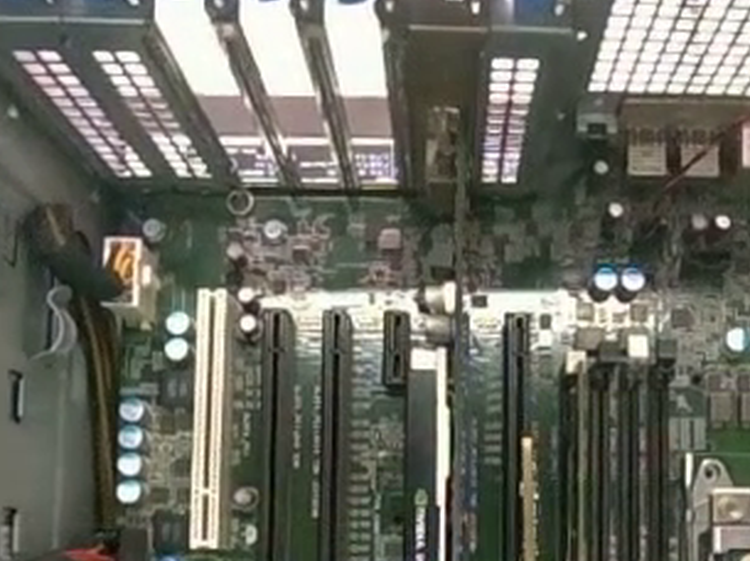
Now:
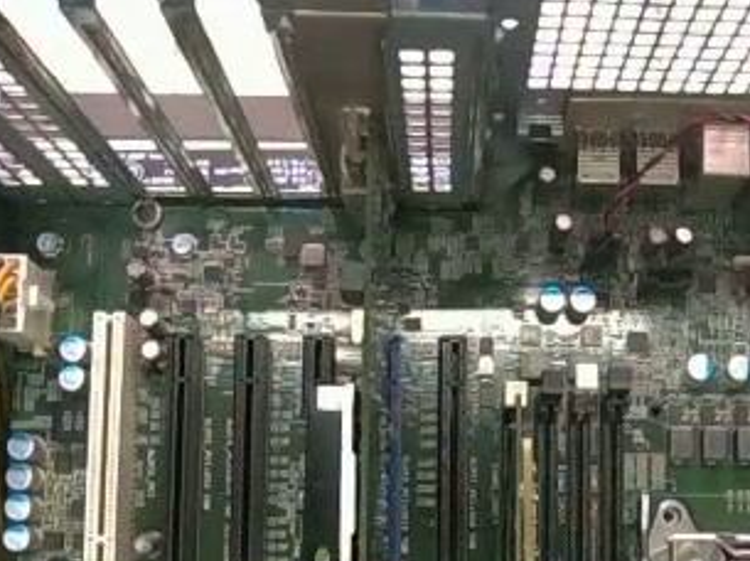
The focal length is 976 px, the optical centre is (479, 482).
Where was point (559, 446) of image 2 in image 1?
[611, 411]
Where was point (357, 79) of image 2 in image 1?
[452, 84]
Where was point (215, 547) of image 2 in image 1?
[304, 500]
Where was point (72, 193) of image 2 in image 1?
[175, 183]
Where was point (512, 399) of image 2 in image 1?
[573, 367]
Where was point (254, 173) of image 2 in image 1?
[342, 166]
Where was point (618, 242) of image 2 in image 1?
[664, 228]
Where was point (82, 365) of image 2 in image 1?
[186, 337]
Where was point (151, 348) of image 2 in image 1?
[248, 322]
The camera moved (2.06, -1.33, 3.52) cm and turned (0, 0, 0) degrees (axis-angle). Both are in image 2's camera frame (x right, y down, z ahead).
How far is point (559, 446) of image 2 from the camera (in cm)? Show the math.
Same point in image 1: (611, 411)
Lens distortion: small
Corrected for the turn = (611, 411) rotated by (0, 0, 0) degrees = (611, 411)
Parallax in x = 611 - 559 = 52 px
Pixels from centre = 611 - 479 = 132 px
Depth = (focal length * move right - pixels from centre * move ahead) / parallax = (976 * 2.06 - 132 * 3.52) / 52 = (2010.56 - 464.64) / 52 = 1545.92 / 52 = 29.7 cm
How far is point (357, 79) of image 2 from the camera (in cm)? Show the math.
Same point in image 1: (452, 84)
Lens distortion: small
Corrected for the turn = (452, 84) rotated by (0, 0, 0) degrees = (452, 84)
Parallax in x = 452 - 357 = 95 px
Pixels from centre = 452 - 479 = -27 px
Depth = (focal length * move right - pixels from centre * move ahead) / parallax = (976 * 2.06 - (-27) * 3.52) / 95 = (2010.56 - (-95.04)) / 95 = 2105.6 / 95 = 22.2 cm
